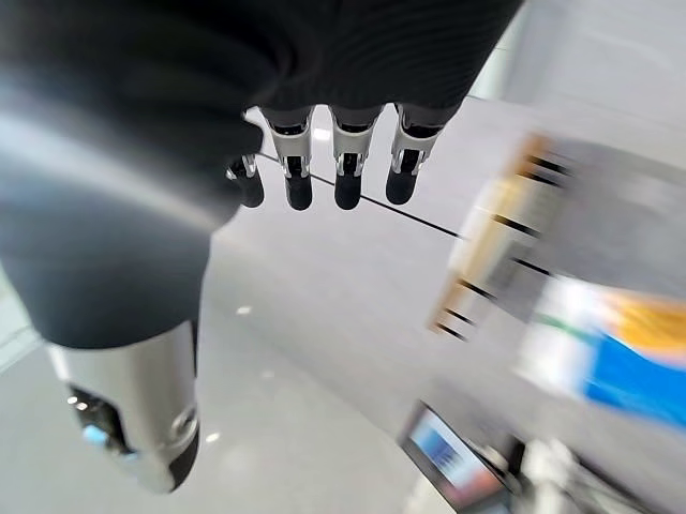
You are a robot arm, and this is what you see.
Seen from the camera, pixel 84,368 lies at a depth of 0.07 meters.
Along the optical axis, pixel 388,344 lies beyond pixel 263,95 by 0.83 meters.
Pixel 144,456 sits 0.10 meters from the camera.
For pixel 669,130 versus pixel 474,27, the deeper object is pixel 669,130.
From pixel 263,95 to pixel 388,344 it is 0.88 meters.
